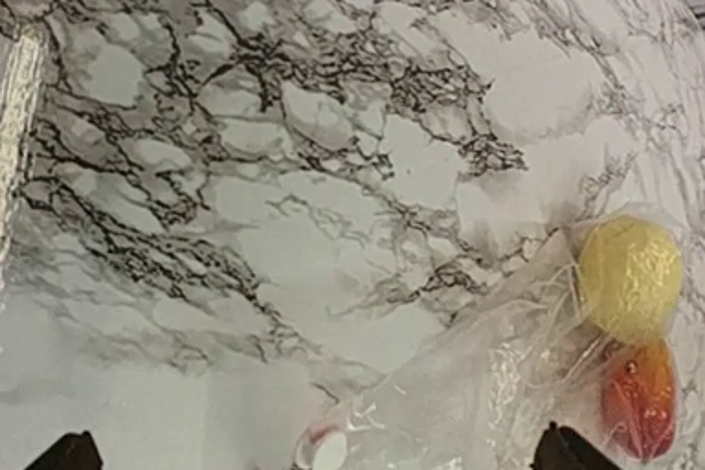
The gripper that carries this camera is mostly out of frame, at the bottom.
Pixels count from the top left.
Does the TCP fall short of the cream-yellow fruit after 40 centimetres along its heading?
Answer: No
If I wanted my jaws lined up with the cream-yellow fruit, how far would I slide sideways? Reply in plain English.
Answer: The sideways correction needed to align the end effector with the cream-yellow fruit is 18.6 centimetres to the right.
